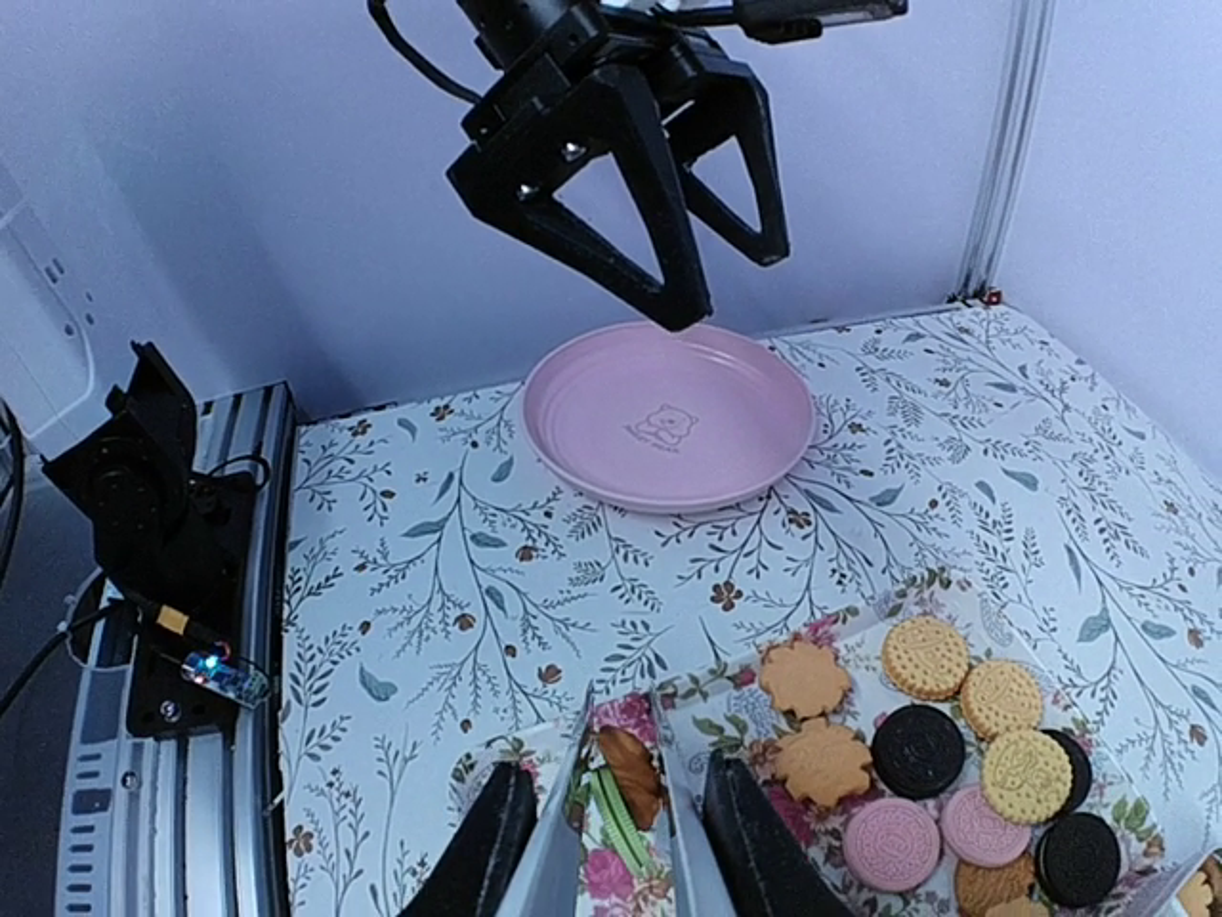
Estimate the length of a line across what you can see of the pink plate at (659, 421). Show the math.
Physical size ≈ 19.3 cm
Edges: (526, 418), (814, 418)
Size in pixels = 814 − 526 = 288 px
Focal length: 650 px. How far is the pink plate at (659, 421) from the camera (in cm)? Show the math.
Distance = focal length × physical size ÷ size in pixels = 650 × 19.3 ÷ 288 = 43.6 cm
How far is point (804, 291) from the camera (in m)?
0.615
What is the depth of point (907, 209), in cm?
58.2
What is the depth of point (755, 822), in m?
0.072
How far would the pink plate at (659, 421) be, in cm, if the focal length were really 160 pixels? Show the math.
Distance = focal length × physical size ÷ size in pixels = 160 × 19.3 ÷ 288 = 10.7 cm
